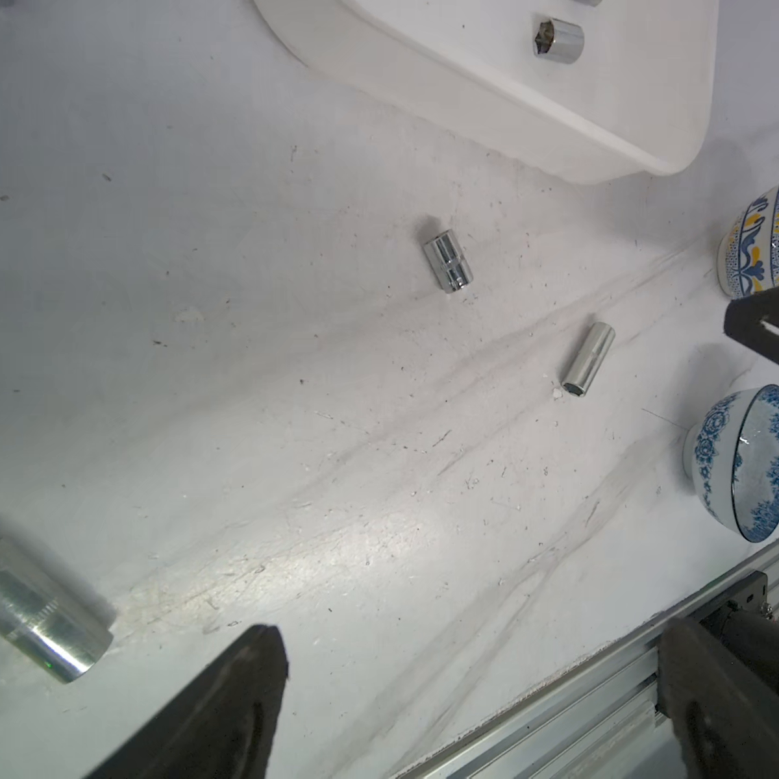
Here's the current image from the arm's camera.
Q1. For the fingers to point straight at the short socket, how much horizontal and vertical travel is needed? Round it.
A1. 0 cm left and 4 cm up in the gripper frame.

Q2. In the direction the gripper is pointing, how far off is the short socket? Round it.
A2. Still 17 cm.

